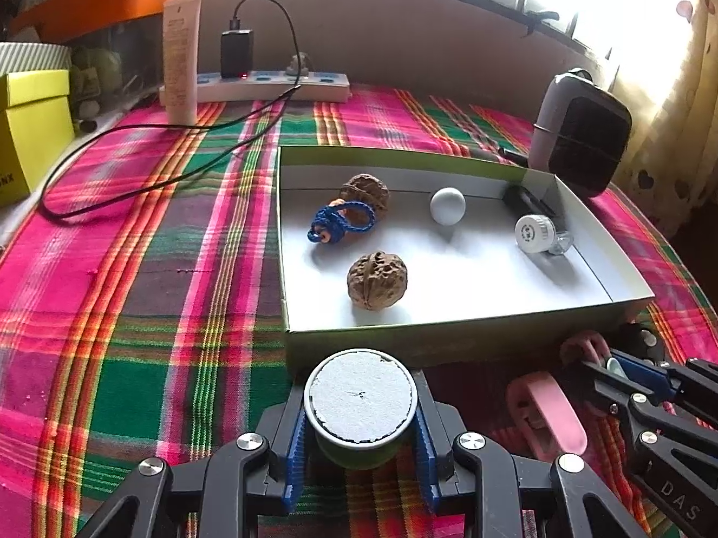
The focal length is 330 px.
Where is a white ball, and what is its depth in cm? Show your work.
Pixel: (447, 205)
Endpoints: (445, 187), (450, 226)
Apparent span = sqrt((450 - 445)^2 + (226 - 187)^2) = 39 px
Actual span ≈ 2.6 cm
Distance = focal length * actual span / apparent span = 330 * 2.6 / 39 = 22.0 cm
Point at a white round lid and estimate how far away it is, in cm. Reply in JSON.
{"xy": [359, 396], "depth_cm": 9.6}
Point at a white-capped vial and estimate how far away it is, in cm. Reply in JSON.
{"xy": [538, 233], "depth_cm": 20.5}
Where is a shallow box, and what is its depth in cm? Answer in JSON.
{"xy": [468, 326], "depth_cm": 12.5}
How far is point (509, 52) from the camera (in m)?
0.48
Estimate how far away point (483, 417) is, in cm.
13.7
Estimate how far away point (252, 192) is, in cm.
21.7
